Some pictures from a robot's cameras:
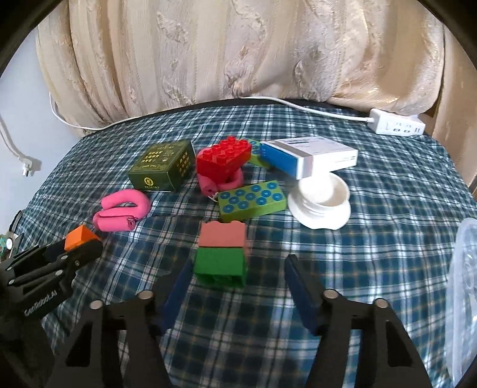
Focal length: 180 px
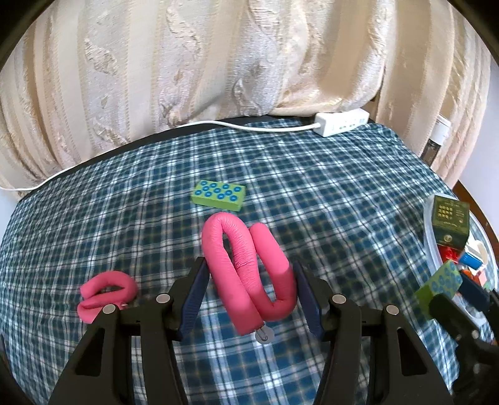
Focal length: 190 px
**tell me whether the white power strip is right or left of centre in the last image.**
right

